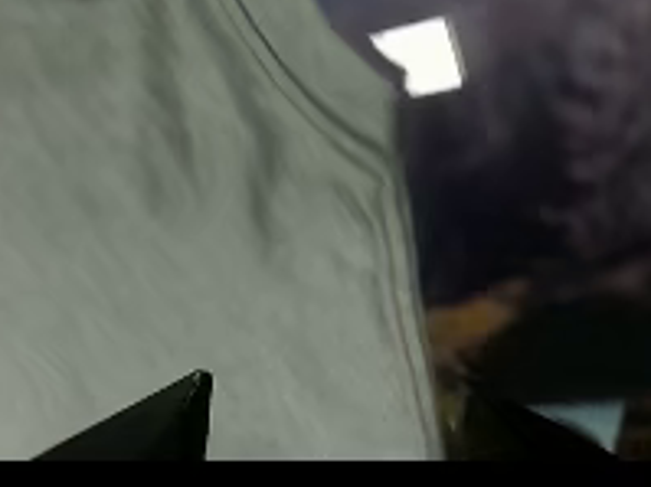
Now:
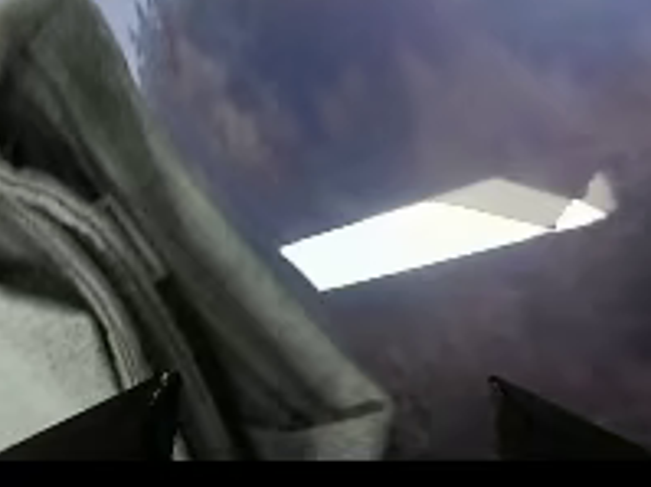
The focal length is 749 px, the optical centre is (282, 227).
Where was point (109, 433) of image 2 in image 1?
on the gripper
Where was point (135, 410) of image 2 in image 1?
on the gripper
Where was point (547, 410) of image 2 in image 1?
on the gripper
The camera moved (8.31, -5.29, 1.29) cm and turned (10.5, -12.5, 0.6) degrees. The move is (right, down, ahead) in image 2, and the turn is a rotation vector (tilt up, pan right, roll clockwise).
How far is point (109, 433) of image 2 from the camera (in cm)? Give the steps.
Match in image 1: it moves with the camera, so can't triangulate
Estimated depth: about 15.2 cm
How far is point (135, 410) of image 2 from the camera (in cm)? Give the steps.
Match in image 1: it moves with the camera, so can't triangulate
Estimated depth: about 16.6 cm
